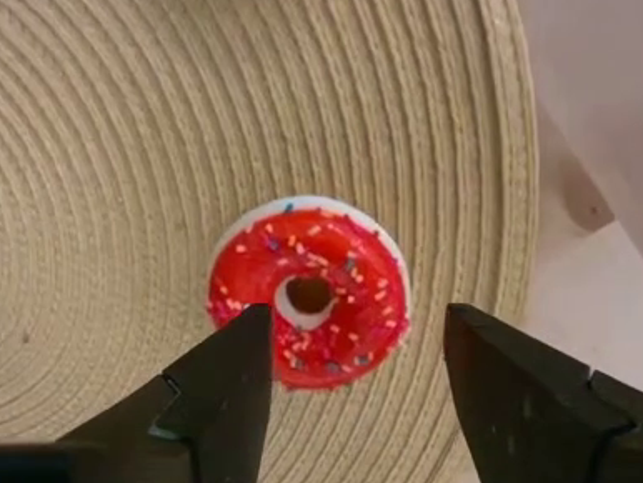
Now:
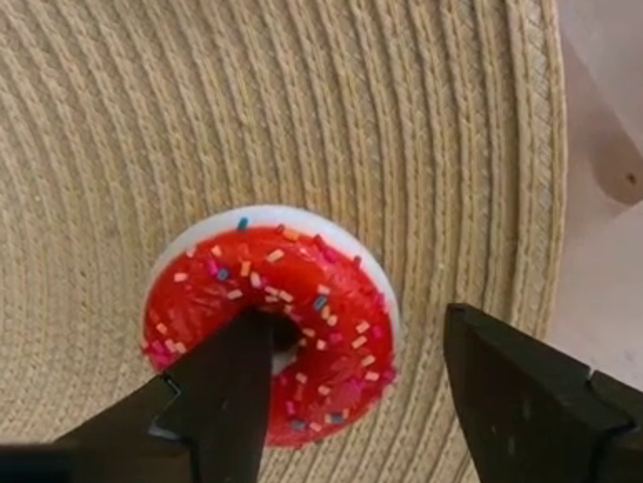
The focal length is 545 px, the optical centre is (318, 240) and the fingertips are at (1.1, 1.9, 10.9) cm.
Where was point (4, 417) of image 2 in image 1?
[85, 381]
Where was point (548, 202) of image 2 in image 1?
[525, 194]
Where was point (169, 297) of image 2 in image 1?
[230, 264]
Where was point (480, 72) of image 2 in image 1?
[469, 95]
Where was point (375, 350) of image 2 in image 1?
[393, 302]
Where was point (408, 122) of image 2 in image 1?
[415, 134]
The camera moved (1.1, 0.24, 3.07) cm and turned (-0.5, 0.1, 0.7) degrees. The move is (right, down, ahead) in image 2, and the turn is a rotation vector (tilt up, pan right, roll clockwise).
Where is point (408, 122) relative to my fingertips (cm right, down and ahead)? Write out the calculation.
Same point in image 1: (415, 134)
Lens distortion: small
With the camera's turn undone = (415, 134) rotated by (0.5, -0.1, -0.7) degrees = (413, 128)
Parallax in y = 128 - 122 = 6 px, too small to triangulate
Depth: about 10.1 cm
Right of the camera = (x - centre x) * depth / focal length = (408 - 318) * 10.1 / 545 = 1.7 cm
Down from the camera = (y - centre y) * depth / focal length = (122 - 240) * 10.1 / 545 = -2.2 cm
From the fingertips = (right, down, depth) - fingertips = (1.7, -2.2, 10.1) - (1.1, 1.9, 10.9) = (0.6, -4.1, -0.8) cm
Between the fingers? no
